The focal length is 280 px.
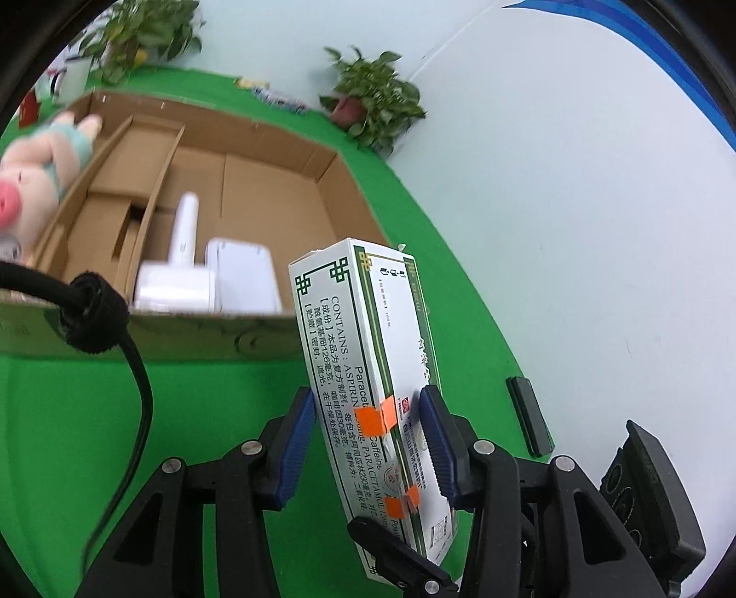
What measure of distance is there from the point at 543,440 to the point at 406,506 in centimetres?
46.2

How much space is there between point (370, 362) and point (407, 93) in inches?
45.20

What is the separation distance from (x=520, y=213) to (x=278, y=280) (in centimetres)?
63.5

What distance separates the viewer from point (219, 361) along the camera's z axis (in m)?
0.194

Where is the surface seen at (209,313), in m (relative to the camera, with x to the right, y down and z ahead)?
(-0.089, -0.003, 0.140)

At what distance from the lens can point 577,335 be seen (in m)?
0.514

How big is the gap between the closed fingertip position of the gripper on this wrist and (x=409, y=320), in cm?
3.9

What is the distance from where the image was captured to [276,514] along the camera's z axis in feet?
0.511

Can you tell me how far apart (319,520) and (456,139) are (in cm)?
99.7

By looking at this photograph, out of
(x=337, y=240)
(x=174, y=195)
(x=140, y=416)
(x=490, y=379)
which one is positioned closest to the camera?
(x=140, y=416)

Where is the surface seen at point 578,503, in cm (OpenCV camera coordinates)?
(6.0, 5.3, 5.1)

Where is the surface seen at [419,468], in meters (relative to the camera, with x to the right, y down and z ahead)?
(0.022, 0.067, 0.113)

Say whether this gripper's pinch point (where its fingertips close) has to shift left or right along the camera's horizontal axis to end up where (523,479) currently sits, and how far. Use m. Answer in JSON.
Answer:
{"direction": "right", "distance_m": 0.047}

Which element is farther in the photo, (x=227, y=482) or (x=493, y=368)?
(x=493, y=368)

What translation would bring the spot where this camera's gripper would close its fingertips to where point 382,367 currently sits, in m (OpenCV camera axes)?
(0.005, -0.017, -0.025)

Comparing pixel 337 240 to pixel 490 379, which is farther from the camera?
pixel 490 379

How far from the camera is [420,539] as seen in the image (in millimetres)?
103

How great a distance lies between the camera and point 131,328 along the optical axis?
115mm

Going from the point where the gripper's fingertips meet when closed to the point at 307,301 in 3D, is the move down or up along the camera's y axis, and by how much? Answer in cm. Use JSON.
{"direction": "up", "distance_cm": 4.2}

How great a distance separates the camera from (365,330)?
103 millimetres

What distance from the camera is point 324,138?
2.391ft

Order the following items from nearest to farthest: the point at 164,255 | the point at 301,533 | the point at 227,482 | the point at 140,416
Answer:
the point at 227,482
the point at 140,416
the point at 301,533
the point at 164,255

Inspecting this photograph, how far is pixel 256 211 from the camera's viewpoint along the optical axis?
1.046 feet

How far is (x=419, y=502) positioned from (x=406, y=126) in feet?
3.774

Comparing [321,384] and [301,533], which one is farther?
[301,533]

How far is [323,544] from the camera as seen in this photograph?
158mm

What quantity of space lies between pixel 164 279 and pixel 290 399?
0.135 meters
